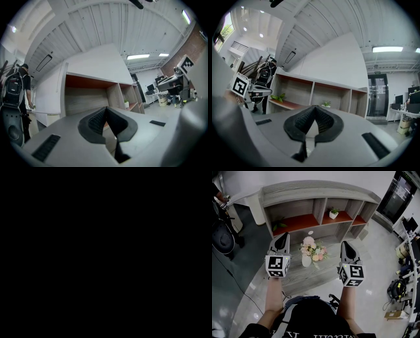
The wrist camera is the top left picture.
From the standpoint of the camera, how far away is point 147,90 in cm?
302.4

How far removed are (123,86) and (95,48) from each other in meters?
1.557

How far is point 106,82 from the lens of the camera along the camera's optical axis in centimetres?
29.0

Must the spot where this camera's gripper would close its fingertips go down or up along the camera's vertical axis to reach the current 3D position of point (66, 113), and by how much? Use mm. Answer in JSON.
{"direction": "down", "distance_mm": 95}

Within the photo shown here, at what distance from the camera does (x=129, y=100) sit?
0.549 metres

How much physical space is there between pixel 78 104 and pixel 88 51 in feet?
5.474

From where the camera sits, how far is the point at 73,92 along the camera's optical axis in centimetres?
25.1

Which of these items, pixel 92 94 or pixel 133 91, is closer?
pixel 92 94

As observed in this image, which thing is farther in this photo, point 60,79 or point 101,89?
point 60,79

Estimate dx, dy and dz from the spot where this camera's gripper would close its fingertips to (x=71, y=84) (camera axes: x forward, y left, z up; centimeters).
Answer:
(11.3, 17.6, 4.4)

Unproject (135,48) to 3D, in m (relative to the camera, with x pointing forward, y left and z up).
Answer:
(1.734, -1.370, 1.563)

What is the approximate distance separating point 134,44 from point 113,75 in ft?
6.057

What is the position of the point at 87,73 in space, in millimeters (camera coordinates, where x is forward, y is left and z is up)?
(1104, 415, 233)

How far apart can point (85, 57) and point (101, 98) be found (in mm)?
1435

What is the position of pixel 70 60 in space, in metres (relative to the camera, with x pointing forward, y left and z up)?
(1.429, 1.198, 0.780)

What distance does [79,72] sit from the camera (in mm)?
1164

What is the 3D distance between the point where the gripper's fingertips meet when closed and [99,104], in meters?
0.246

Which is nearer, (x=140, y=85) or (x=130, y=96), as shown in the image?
(x=130, y=96)

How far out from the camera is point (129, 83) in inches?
33.74

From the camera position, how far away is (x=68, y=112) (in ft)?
0.631

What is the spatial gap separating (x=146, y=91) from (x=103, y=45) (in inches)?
159.39

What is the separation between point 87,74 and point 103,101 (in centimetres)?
89.4

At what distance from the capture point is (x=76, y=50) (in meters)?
1.414

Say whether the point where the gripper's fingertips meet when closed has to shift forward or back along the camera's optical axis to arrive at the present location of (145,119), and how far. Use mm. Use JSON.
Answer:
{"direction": "back", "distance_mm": 63}

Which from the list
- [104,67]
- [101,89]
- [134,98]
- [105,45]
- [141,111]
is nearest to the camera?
[101,89]

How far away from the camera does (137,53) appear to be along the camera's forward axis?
204.0cm

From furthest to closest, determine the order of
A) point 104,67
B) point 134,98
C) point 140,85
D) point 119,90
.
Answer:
point 140,85 → point 104,67 → point 134,98 → point 119,90
